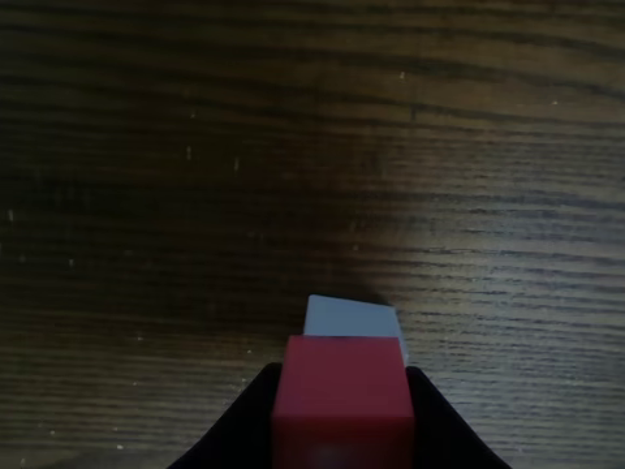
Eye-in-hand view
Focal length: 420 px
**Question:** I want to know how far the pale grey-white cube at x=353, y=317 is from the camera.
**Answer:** 11.9 cm

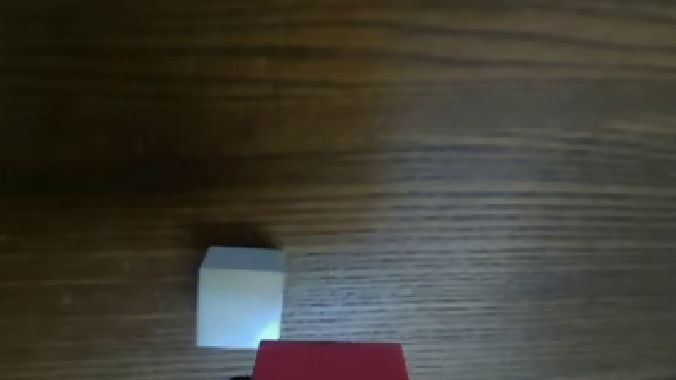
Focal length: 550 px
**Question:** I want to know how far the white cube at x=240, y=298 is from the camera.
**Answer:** 17.2 cm

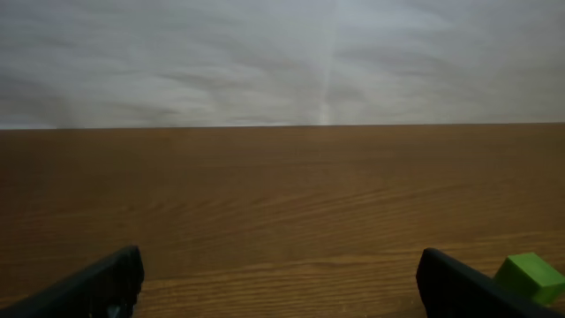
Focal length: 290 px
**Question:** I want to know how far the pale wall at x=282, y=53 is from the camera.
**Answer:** 58.8 cm

